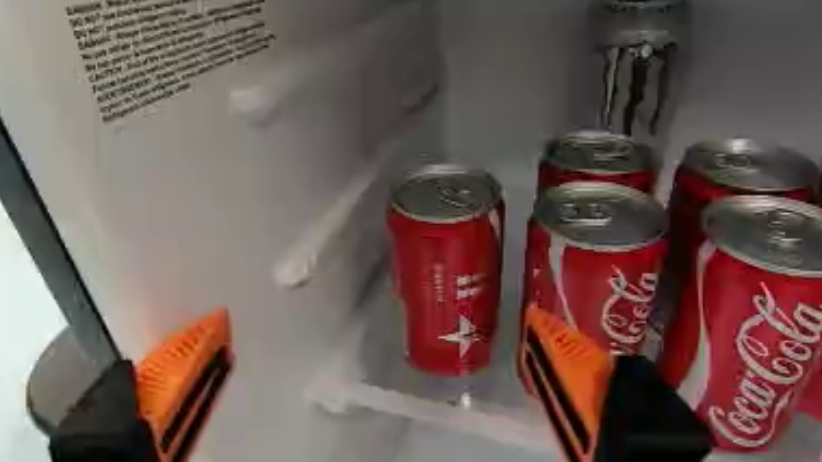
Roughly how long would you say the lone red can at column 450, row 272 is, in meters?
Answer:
Roughly 0.108 meters.
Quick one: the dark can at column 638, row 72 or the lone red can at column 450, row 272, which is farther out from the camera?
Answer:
The dark can.
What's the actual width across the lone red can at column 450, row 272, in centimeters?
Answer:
Roughly 5.2 centimeters.
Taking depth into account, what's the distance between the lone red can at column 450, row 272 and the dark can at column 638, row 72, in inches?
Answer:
Roughly 7.9 inches.
